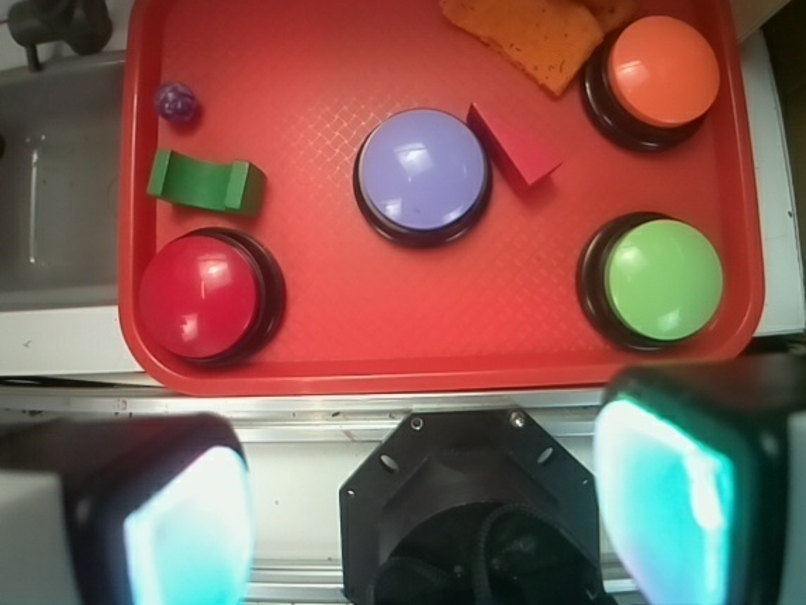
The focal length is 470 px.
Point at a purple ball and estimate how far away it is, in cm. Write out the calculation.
Pixel: (176, 100)
Edge pixels: (155, 103), (199, 103)
Span in the image = 199 - 155 = 44 px
True span ≈ 2.6 cm
Depth = focal length * true span / span in the image = 470 * 2.6 / 44 = 27.8 cm
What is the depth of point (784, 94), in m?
0.32
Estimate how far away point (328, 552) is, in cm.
29.0
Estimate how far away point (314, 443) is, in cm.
29.4
